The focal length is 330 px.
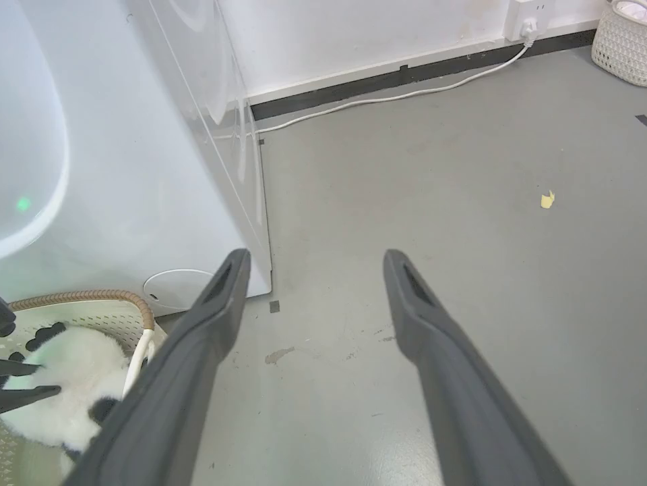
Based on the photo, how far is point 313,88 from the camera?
81.7 centimetres

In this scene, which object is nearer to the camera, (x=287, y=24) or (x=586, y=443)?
(x=586, y=443)

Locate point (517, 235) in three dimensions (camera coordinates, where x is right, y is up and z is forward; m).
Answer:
(0.324, 0.013, 0.562)

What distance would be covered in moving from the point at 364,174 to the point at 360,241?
17.1 cm

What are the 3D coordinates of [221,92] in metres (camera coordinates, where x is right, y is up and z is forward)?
(-0.148, 0.218, 0.465)

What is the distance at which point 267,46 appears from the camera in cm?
72.8

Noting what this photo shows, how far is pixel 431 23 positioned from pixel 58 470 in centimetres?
106.7

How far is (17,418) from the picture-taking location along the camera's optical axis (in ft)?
1.19

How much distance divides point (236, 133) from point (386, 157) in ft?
1.12

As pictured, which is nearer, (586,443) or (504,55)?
(586,443)

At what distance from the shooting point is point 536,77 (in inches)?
31.63

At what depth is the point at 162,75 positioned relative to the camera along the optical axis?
0.792 feet

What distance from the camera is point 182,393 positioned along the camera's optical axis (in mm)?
63

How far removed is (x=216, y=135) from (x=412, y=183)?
41.3 centimetres

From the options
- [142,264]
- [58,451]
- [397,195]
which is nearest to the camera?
[142,264]

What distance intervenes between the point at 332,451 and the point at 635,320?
45.2 cm

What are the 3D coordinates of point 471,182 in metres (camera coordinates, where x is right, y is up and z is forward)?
(0.282, 0.116, 0.640)

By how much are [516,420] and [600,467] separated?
0.47 meters

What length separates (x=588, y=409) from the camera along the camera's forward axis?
40.6 cm

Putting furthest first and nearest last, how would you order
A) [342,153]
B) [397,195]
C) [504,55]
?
1. [504,55]
2. [342,153]
3. [397,195]

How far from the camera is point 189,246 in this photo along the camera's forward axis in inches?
15.44

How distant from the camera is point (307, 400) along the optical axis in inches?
17.75
